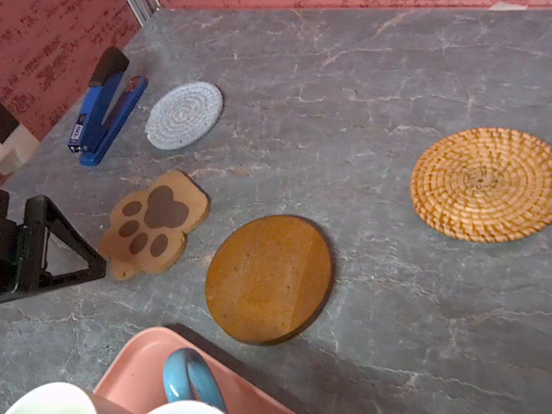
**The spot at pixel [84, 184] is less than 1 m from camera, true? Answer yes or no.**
yes

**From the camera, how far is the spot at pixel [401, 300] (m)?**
Its depth is about 0.290 m.

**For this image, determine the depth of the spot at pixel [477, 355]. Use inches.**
10.0 in from the camera.

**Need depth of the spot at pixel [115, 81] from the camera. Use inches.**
Estimated at 21.1 in.

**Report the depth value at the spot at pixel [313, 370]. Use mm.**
Estimated at 278 mm.

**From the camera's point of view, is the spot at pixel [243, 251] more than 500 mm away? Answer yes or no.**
no

